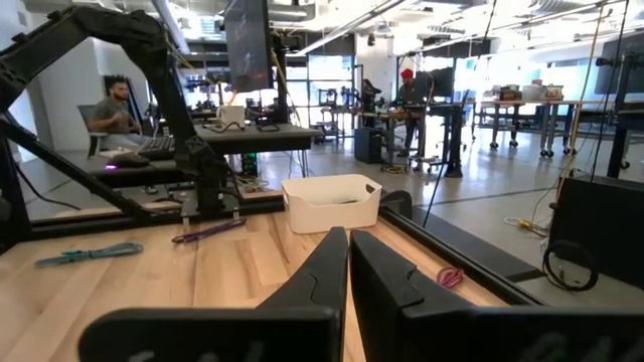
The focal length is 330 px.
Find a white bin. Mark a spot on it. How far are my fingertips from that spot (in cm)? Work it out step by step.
Where the fingertips would meet: at (351, 238), depth ≈ 10.9 cm
White bin: at (323, 211), depth ≈ 63.8 cm
Forward = object depth − fingertip depth = 63.8 − 10.9 = 52.9 cm
Right of the fingertips ≈ -0.3 cm
Down from the fingertips ≈ 3.7 cm
Distance = √(forward² + right² + down²) = √(52.9² + (-0.3)² + 3.7²) = 53.0 cm
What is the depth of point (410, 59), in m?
5.34
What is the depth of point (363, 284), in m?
0.08
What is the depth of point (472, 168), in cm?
453.4
